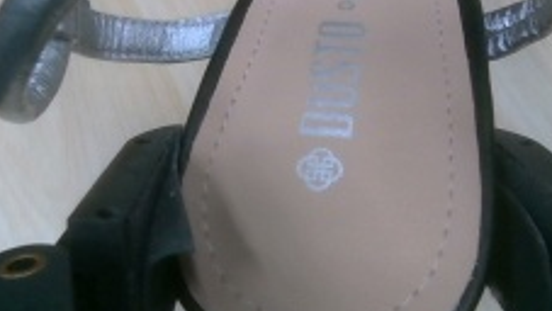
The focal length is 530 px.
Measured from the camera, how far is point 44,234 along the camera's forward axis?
0.539 feet

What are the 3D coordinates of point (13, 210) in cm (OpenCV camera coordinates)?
(-8.3, 1.7, 16.8)

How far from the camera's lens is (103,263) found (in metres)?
0.068

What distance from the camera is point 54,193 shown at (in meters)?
0.167

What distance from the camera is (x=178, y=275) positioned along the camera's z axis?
3.27 inches

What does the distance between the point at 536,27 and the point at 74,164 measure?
0.144m

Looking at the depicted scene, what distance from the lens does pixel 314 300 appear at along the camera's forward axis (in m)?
0.078

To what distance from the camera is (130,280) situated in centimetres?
6.8

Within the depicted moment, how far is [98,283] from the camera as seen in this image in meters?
0.069

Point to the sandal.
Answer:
(334, 137)

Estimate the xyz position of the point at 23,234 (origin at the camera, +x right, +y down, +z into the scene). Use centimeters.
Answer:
(-7.8, 2.4, 16.5)

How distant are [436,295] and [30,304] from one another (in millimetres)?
53

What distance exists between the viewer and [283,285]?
0.261 ft

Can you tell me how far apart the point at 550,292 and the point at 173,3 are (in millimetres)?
146
